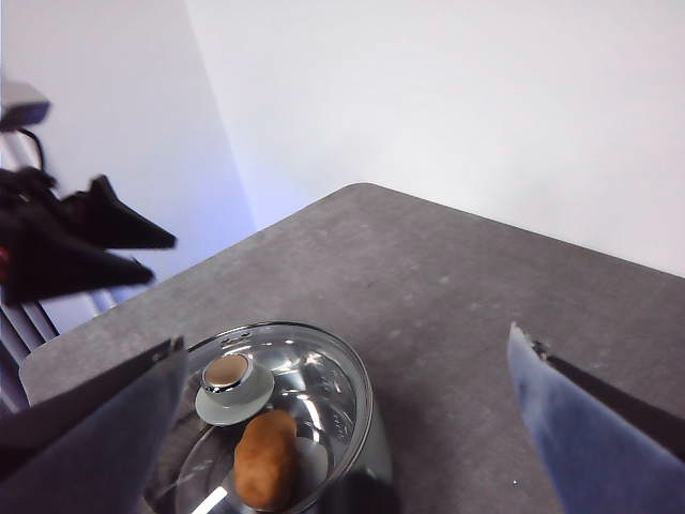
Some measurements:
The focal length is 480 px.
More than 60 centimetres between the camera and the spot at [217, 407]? no
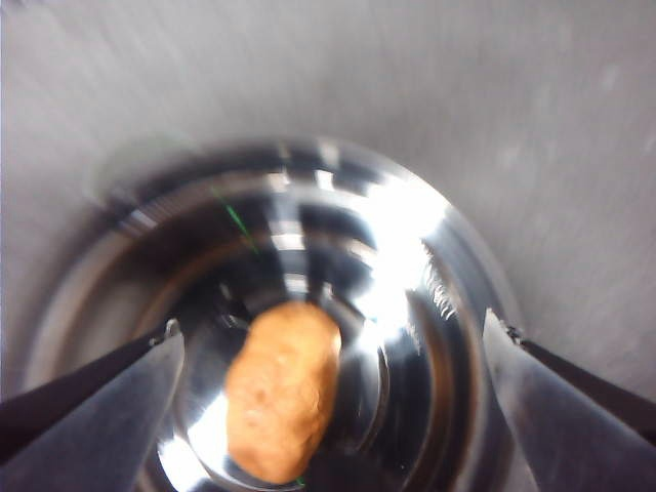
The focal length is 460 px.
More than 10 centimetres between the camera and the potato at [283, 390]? yes
